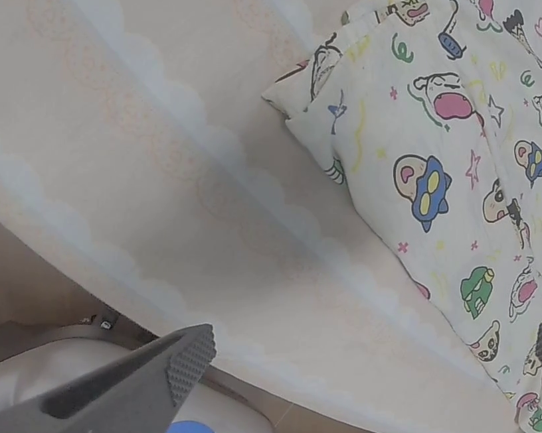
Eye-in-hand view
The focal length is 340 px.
* **point (475, 67) camera distance:** 20 centimetres
* **lens-to-point (200, 191) distance:** 17 centimetres
* **far object point (153, 224) vs point (225, 406):** point (225, 406)
* **point (319, 60) camera depth:** 17 centimetres
* **distance camera to point (347, 225):** 20 centimetres
* **measured depth of point (533, 205):** 27 centimetres
